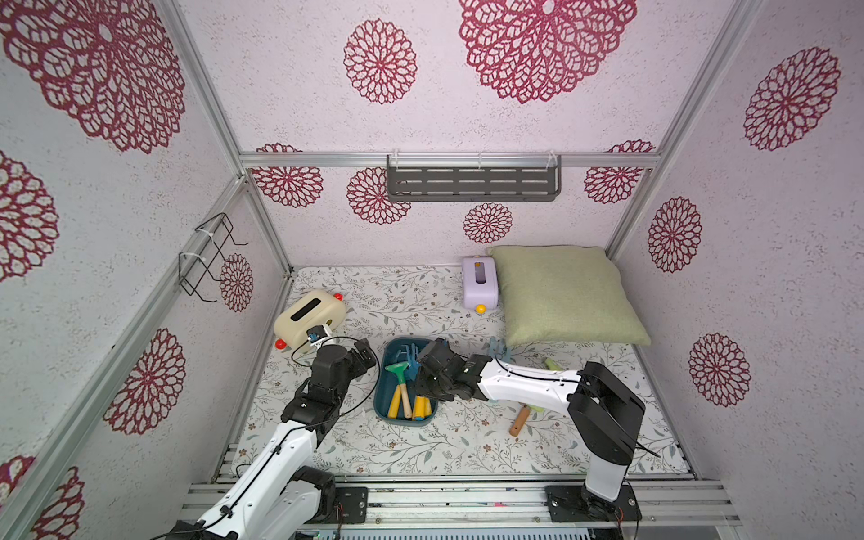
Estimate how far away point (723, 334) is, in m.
0.78
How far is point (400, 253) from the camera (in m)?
1.24
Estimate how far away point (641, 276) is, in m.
1.09
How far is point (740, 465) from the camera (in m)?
0.74
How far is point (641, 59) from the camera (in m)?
0.79
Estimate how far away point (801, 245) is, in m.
0.61
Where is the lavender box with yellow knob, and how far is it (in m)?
(480, 284), 1.057 m
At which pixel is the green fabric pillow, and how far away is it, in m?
(550, 295), 0.985 m
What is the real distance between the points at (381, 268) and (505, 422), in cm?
68.7
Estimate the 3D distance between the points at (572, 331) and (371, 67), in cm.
85.4
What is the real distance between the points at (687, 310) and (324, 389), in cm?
93.1
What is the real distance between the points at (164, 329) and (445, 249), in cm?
84.6
